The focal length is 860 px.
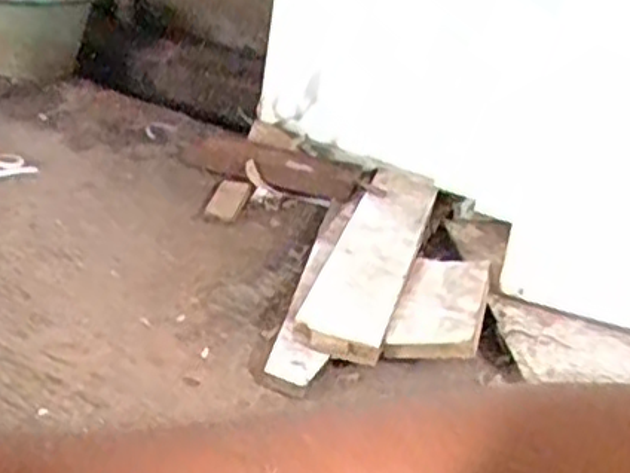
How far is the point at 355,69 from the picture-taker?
1239 millimetres

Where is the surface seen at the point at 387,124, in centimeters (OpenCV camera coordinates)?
(10.7, -16.6, 126.7)

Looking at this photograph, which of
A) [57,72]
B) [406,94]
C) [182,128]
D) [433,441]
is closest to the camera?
[433,441]

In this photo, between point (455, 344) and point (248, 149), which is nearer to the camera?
point (455, 344)

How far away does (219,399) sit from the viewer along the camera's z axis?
0.831 metres

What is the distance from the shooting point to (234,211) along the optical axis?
1.148 m

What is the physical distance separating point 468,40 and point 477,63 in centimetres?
2.9

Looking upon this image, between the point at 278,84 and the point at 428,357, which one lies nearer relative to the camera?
the point at 428,357

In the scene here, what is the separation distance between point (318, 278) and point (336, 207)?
0.201 metres

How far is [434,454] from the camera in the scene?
2.694 ft

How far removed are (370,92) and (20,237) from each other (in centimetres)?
52.3

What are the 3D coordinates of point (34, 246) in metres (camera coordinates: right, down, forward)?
(-0.341, 0.012, 1.057)

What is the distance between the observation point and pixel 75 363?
86.9cm

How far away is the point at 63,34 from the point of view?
1539mm

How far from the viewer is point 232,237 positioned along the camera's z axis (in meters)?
1.111

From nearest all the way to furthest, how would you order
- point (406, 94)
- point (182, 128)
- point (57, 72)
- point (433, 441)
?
point (433, 441) < point (406, 94) < point (182, 128) < point (57, 72)

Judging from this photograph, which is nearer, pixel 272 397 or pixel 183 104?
pixel 272 397

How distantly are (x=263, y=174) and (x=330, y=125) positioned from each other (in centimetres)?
18.8

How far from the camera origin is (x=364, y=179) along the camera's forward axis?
119.8 cm

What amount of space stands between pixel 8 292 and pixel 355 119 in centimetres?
58.2

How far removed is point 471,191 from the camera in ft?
3.754

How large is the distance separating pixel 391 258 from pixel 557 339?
216 mm

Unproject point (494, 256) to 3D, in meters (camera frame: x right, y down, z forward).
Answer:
(0.222, 0.025, 1.063)
